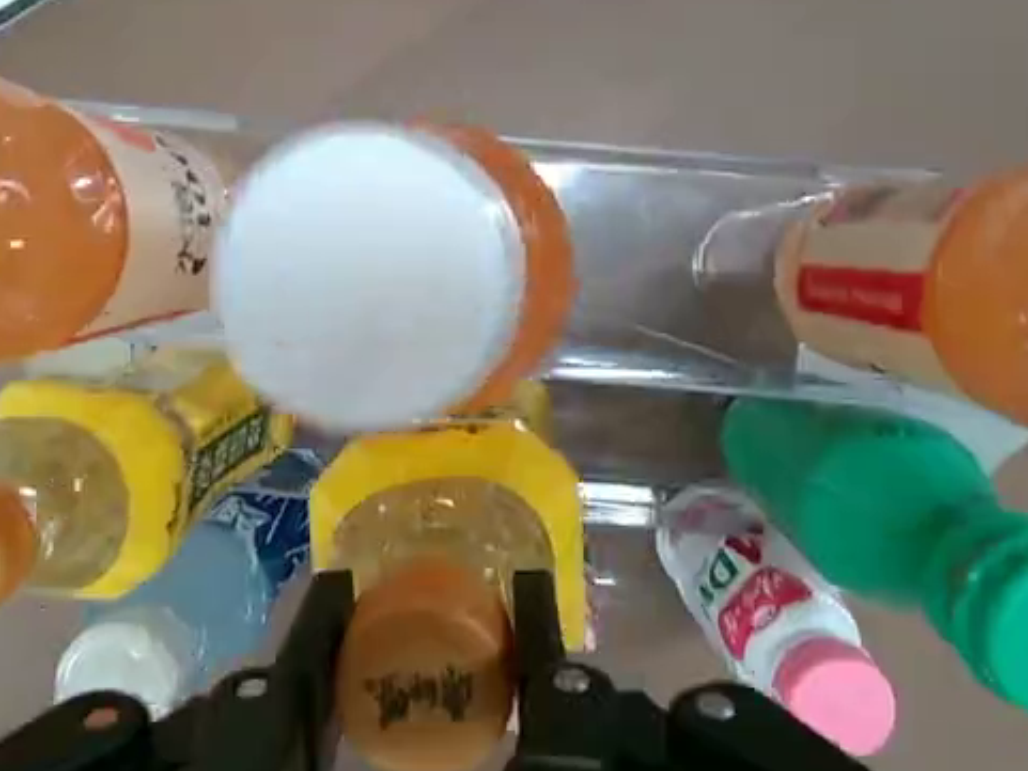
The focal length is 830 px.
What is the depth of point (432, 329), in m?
0.100
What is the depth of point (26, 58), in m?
0.477
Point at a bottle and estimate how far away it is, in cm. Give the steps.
Position in the image: (892, 509)
Edges: (904, 605), (988, 481)
Size in pixels = sqrt((988 - 904)**2 + (605 - 481)**2) = 150 px
Actual size ~ 4.4 cm
Distance from the camera = focal length * actual size / size in pixels = 830 * 4.4 / 150 = 24.3 cm
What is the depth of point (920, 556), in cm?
23.0
